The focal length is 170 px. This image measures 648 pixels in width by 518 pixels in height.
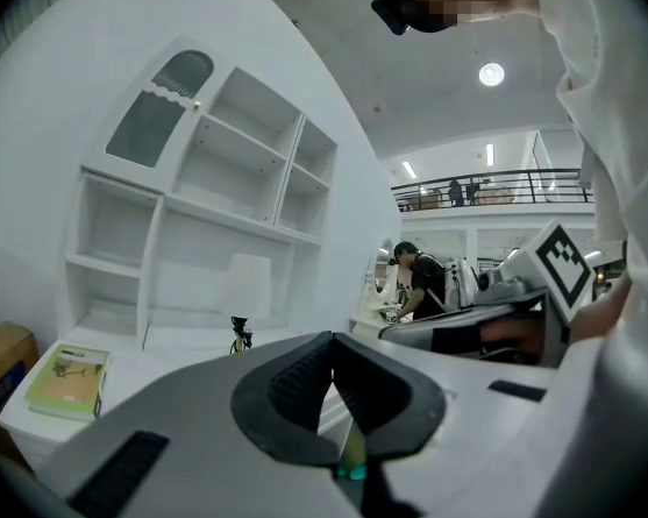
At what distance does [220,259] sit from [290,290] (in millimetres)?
434

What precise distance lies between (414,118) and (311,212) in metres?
5.777

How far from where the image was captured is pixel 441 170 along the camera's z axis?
4.345 metres

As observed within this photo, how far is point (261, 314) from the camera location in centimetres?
50.6

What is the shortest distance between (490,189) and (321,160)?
16.478 feet

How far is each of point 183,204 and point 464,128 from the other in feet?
21.199

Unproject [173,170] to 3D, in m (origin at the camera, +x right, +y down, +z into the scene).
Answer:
(-0.488, -0.275, 0.427)

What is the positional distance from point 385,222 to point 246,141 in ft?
5.840

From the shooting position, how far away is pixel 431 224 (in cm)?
387.7

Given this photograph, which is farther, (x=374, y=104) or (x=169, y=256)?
(x=374, y=104)

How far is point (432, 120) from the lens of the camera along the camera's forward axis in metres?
3.808

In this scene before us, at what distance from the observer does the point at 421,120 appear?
3.977 meters

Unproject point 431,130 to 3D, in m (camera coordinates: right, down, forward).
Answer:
(3.233, -3.842, 3.993)

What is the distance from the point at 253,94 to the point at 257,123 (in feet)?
0.617

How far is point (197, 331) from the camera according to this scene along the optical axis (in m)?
0.673

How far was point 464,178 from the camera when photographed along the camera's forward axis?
378.8cm

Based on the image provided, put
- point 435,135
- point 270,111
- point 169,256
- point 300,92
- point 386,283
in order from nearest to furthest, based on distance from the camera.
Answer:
point 169,256 → point 270,111 → point 300,92 → point 386,283 → point 435,135

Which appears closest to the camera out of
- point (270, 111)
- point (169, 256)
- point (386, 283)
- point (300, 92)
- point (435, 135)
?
point (169, 256)

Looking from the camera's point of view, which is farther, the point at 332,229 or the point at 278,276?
the point at 332,229

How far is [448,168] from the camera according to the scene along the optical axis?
4200 mm

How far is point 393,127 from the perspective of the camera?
453.4 centimetres

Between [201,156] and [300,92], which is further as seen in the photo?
[300,92]

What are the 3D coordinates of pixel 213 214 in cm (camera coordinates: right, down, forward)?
(-42.4, -16.4, 59.9)
